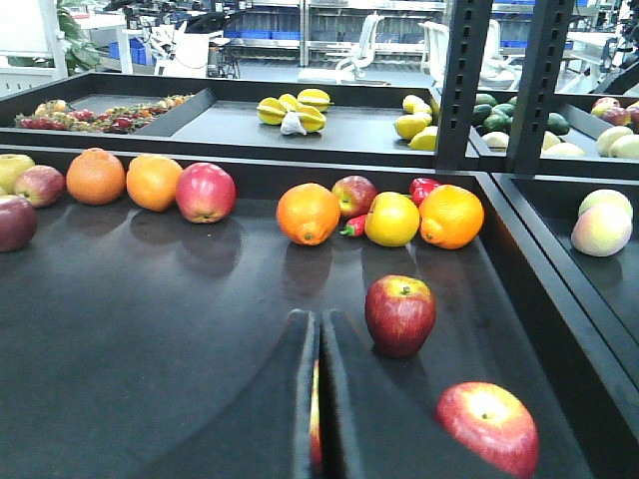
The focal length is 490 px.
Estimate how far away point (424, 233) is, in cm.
73.8
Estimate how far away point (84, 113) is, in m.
1.34
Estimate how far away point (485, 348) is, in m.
0.55
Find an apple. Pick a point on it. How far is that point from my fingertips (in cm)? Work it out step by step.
Where the fingertips would meet: at (320, 346), depth: about 12.0 cm
Apple: at (398, 314), depth: about 49.3 cm
Forward = object depth - fingertip depth = 49.3 - 12.0 = 37.3 cm
Right of the fingertips: about 7.8 cm
Down from the fingertips: about 6.1 cm
Distance = sqrt(forward^2 + right^2 + down^2) = sqrt(37.3^2 + 7.8^2 + 6.1^2) = 38.6 cm
